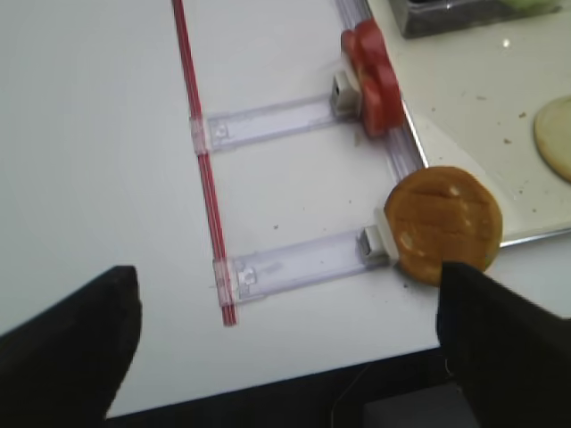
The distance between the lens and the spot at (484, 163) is 379 mm.
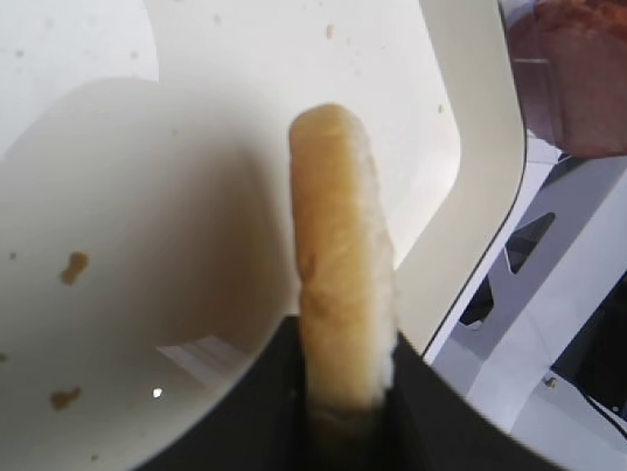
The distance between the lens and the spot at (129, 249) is 136 mm.
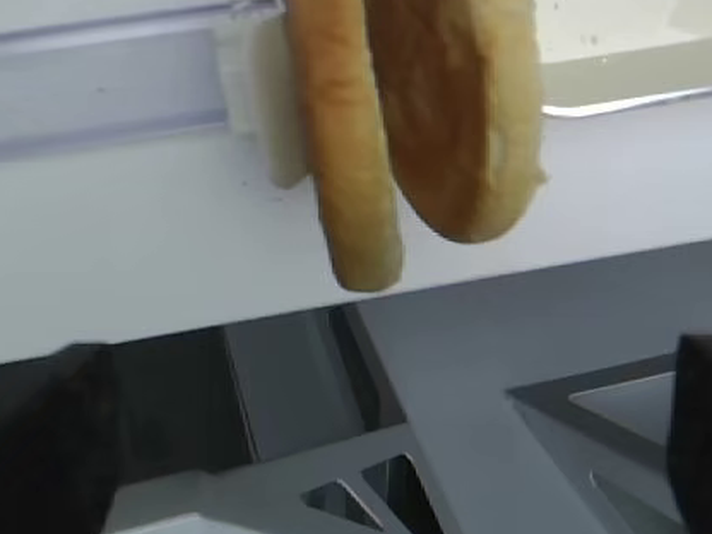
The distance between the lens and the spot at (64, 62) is 229 mm.
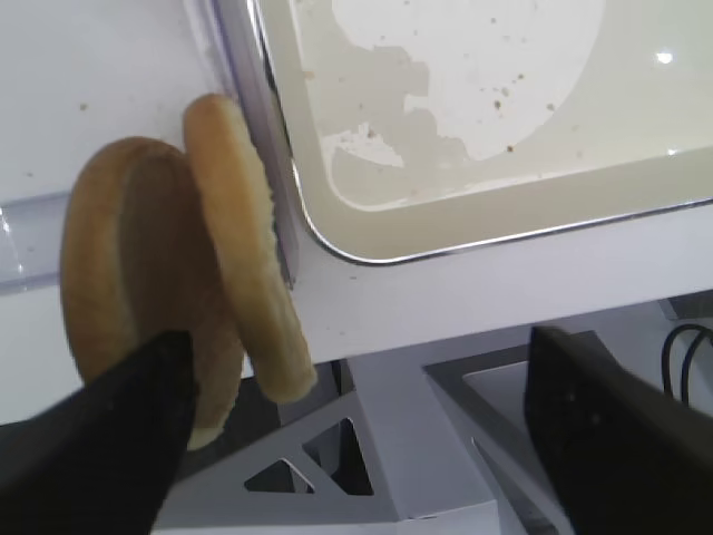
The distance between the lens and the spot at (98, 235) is 119 mm.
